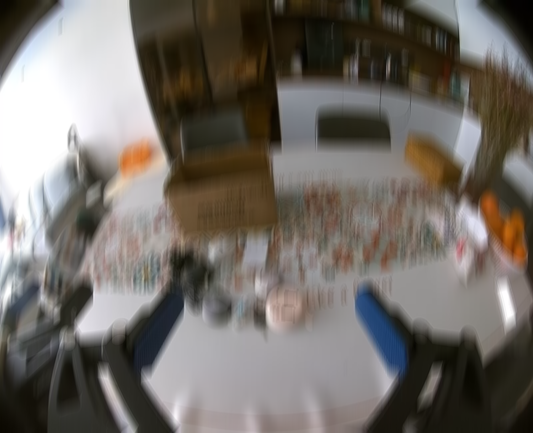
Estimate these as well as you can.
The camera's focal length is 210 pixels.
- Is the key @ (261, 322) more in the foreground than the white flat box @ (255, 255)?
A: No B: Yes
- B
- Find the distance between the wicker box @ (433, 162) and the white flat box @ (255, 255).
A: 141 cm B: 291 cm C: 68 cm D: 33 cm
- C
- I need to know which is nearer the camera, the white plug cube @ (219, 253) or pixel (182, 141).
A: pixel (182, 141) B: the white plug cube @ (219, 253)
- B
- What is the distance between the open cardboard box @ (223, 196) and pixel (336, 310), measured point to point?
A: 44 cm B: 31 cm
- B
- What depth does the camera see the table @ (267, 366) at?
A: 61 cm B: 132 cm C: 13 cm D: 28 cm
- D
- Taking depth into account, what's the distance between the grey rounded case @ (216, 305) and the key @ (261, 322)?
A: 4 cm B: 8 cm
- B
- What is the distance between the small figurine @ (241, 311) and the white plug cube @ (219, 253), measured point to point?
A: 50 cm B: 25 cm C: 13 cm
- C
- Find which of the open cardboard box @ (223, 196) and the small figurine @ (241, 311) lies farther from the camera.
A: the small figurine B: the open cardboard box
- B
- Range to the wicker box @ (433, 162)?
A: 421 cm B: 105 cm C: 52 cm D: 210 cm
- C
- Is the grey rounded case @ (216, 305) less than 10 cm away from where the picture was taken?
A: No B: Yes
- A
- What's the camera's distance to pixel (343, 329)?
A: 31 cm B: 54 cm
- A
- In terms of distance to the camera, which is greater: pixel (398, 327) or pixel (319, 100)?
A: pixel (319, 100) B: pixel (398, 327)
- A
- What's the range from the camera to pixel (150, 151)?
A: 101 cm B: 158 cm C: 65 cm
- B
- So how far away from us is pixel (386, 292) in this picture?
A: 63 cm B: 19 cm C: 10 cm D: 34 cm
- D
